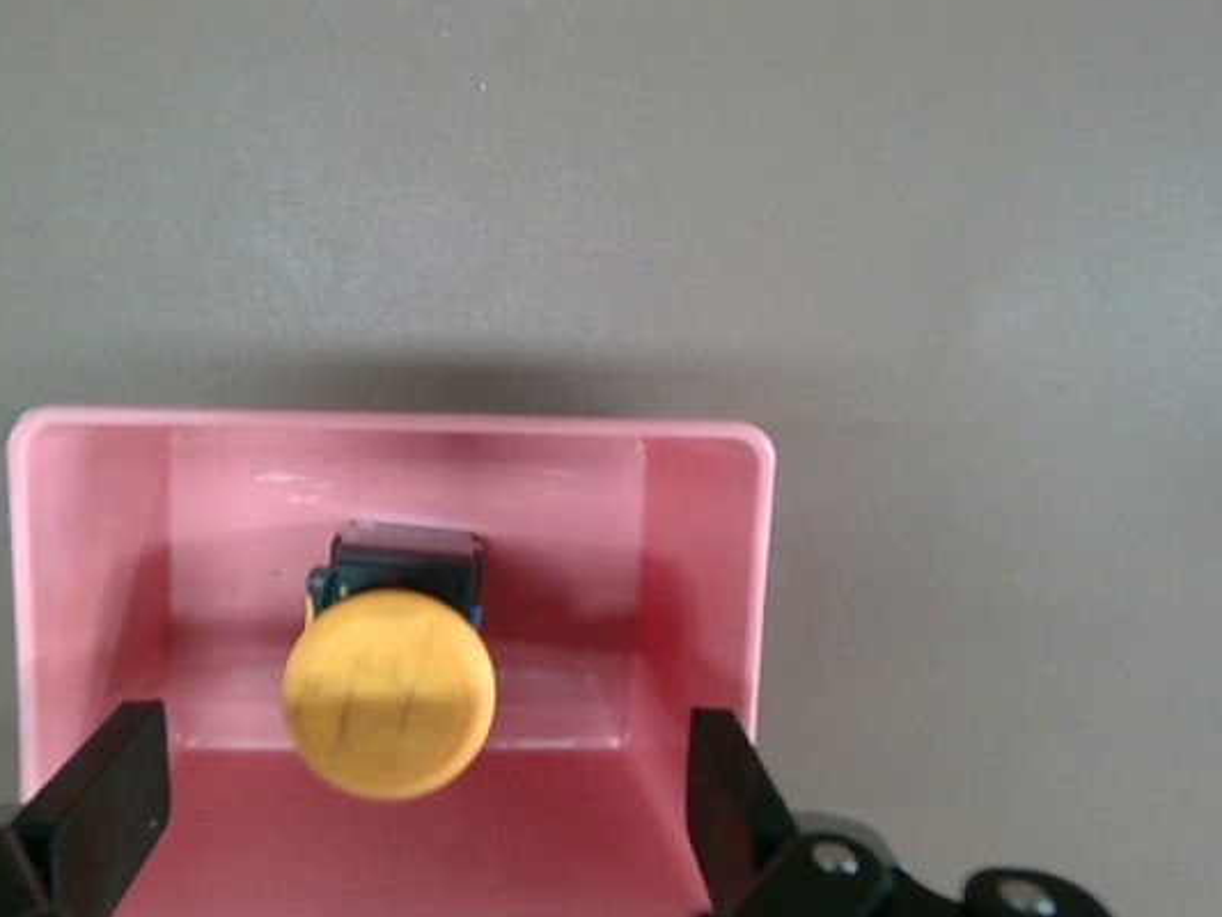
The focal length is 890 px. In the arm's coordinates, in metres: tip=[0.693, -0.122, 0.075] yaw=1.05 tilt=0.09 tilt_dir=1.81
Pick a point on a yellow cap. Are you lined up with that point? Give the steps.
Yellow cap: pixel (388, 672)
Where the gripper would land: (435, 730)
Error right in the image ≈ -0.008 m
Error up in the image ≈ 0.013 m
Image right, in the arm's axes = (cos(yaw), sin(yaw)) = (cos(1.05), sin(1.05)) = (0.498, 0.867)
Image up, in the arm's axes = (-sin(yaw), cos(yaw)) = (-0.867, 0.498)
Move = error right · image right + error up · image up = -0.008 · (0.498, 0.867) + 0.013 · (-0.867, 0.498) = (-0.015, 0.000) m
Goal = tip + move = (0.693, -0.122) + (-0.015, 0.000) = (0.678, -0.122) m
Length of the move = √((-0.015)² + 0.000²) = 0.015 m
Lined up (within 0.02 m)? 0.015 < 0.02, so yes
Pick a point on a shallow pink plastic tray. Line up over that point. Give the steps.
Shallow pink plastic tray: pixel (170, 528)
Where the gripper would land: (435, 730)
Error right in the image ≈ -0.069 m
Error up in the image ≈ 0.025 m
Image right, in the arm's axes = (cos(yaw), sin(yaw)) = (cos(1.05), sin(1.05)) = (0.498, 0.867)
Image up, in the arm's axes = (-sin(yaw), cos(yaw)) = (-0.867, 0.498)
Move = error right · image right + error up · image up = -0.069 · (0.498, 0.867) + 0.025 · (-0.867, 0.498) = (-0.056, -0.047) m
Goal = tip + move = (0.693, -0.122) + (-0.056, -0.047) = (0.637, -0.169) m
Length of the move = √((-0.056)² + (-0.047)²) = 0.073 m
Lined up to begin with (within 0.02 m)? 0.073 ≥ 0.02, so no
